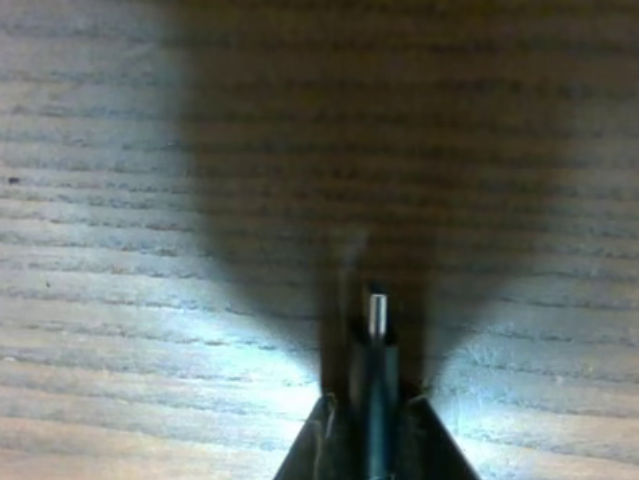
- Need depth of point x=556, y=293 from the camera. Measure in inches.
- 3.0 inches
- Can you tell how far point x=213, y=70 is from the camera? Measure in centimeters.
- 6.5 centimeters
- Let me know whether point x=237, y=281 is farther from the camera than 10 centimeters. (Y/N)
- N
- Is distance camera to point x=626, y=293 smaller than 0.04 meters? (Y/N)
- N
